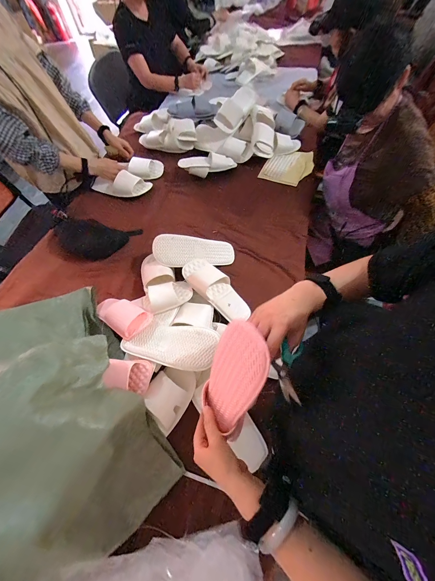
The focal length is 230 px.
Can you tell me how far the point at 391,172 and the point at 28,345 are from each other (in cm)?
122.8

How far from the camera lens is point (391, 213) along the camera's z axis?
905mm

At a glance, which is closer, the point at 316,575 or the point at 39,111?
the point at 316,575

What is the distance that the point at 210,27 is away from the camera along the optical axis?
1873mm

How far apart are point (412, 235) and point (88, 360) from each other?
1155 mm

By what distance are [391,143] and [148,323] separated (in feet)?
3.07

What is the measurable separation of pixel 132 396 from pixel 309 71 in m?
2.28

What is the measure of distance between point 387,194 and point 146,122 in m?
1.10

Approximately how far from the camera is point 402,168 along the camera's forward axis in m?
0.80

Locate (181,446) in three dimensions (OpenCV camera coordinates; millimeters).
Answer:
(-88, 383, 575)

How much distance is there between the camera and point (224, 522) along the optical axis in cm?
49.2

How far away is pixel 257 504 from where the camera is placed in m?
0.32

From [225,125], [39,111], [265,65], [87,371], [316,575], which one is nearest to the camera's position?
[316,575]

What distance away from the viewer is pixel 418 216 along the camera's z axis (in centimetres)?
84.5

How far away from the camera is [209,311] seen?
69.4cm

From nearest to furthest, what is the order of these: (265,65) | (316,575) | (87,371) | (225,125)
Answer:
(316,575) < (87,371) < (225,125) < (265,65)

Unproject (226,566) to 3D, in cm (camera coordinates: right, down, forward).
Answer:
(1.7, 52.0, 44.2)

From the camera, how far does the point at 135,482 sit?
50.2cm

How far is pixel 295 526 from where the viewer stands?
316 mm

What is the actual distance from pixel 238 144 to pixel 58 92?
0.72m

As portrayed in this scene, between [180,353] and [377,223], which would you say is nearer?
[180,353]

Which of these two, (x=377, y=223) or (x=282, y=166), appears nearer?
(x=377, y=223)

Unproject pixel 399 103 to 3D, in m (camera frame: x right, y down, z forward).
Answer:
(0.570, -0.587, 0.735)
